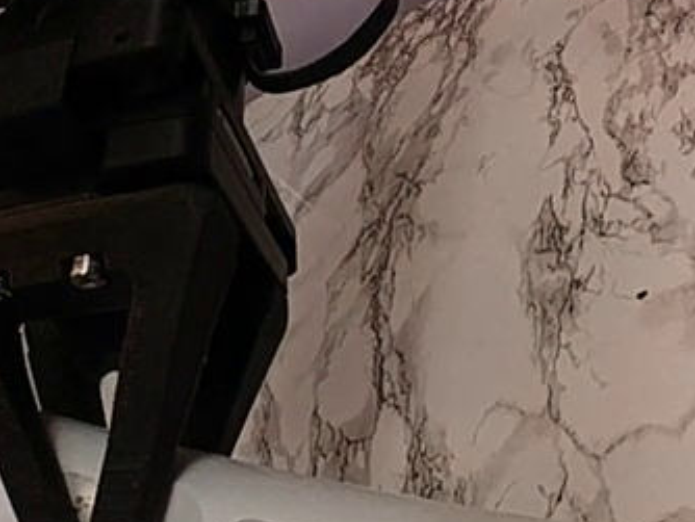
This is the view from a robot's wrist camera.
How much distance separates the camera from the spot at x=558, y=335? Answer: Looks like 31.8 cm.
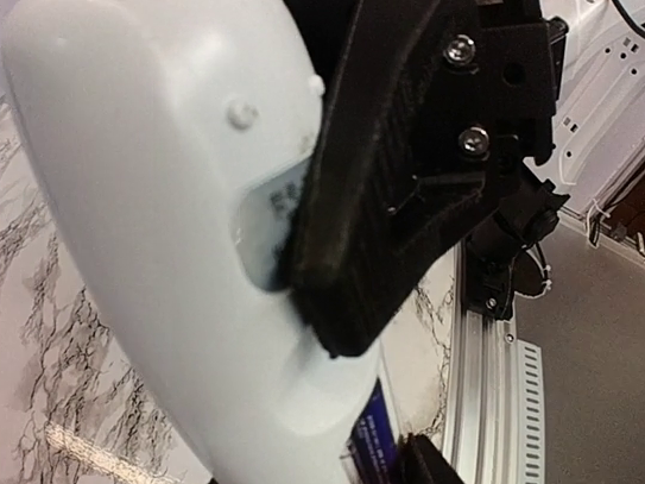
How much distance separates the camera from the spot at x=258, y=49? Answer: Looks like 4.0 cm.
